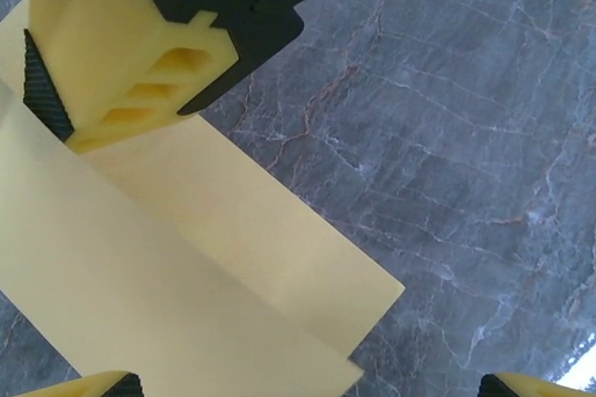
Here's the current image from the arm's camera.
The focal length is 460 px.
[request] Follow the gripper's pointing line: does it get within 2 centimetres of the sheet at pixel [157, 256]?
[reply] no
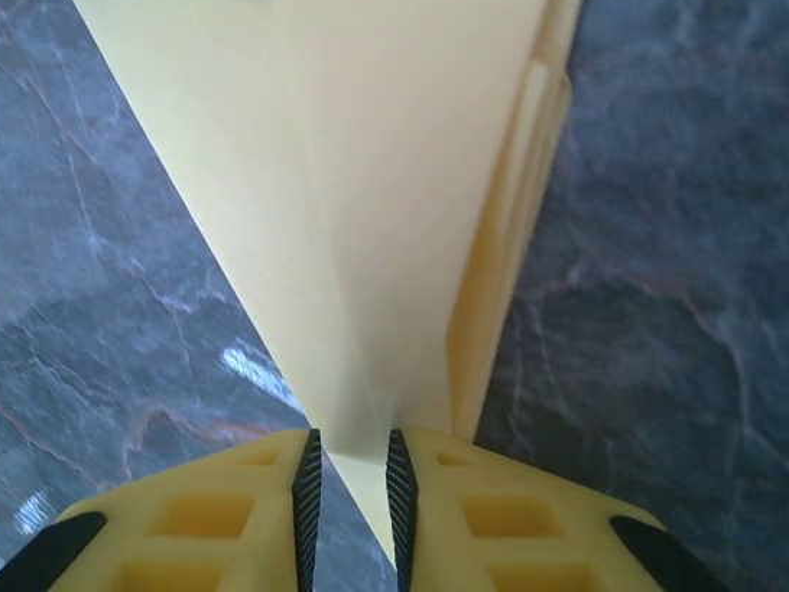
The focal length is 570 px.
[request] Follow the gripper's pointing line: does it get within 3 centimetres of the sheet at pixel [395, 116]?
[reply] no
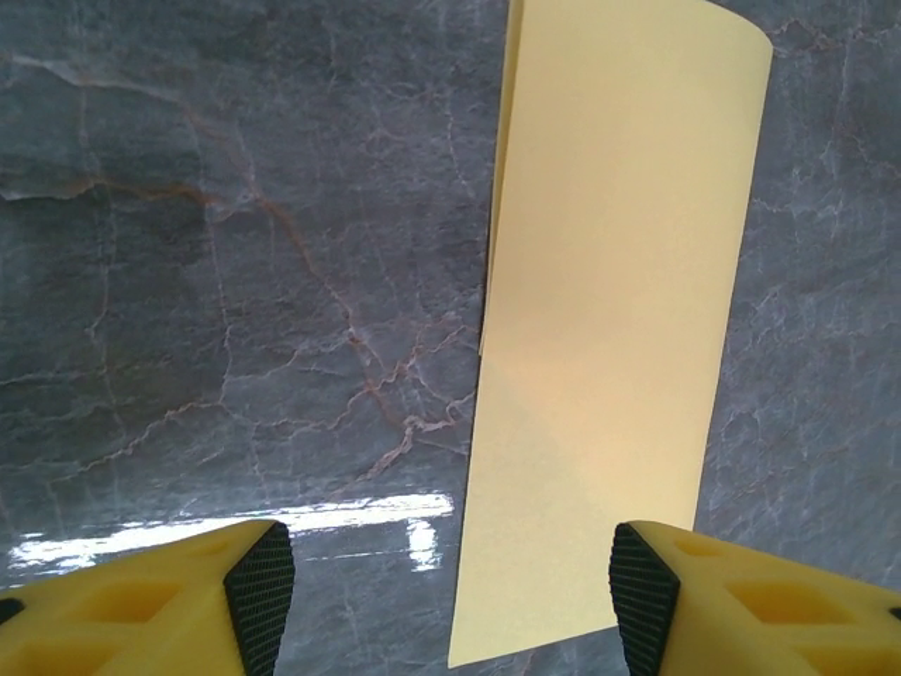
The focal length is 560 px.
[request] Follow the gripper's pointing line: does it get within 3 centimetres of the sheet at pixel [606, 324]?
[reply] no
